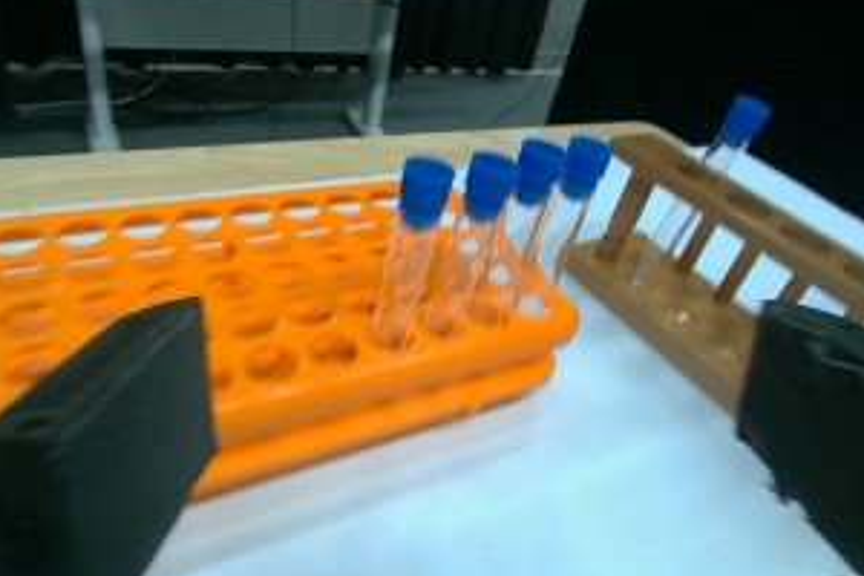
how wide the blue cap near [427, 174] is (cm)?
My estimate is 1.4 cm.
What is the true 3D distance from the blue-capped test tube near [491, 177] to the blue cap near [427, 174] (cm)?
About 2.1 cm, straight-line.
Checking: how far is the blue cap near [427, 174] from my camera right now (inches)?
I'd estimate 7.5 in.
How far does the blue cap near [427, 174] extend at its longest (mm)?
Roughly 21 mm at its longest.
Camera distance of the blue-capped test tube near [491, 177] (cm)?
Looks like 19.6 cm.
